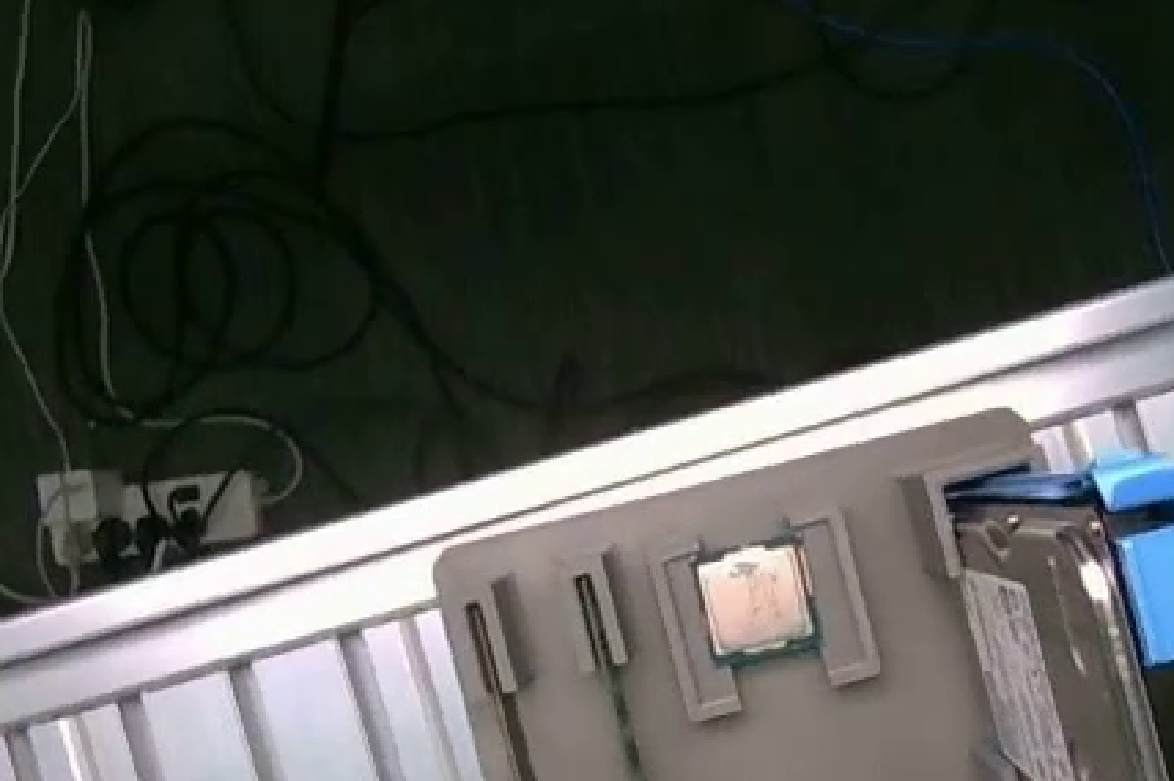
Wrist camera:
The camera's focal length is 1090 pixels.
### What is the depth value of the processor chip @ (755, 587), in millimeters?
About 355mm

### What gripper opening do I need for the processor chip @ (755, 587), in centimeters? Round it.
About 3cm

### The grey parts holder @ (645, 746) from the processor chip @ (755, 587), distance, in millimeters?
About 66mm

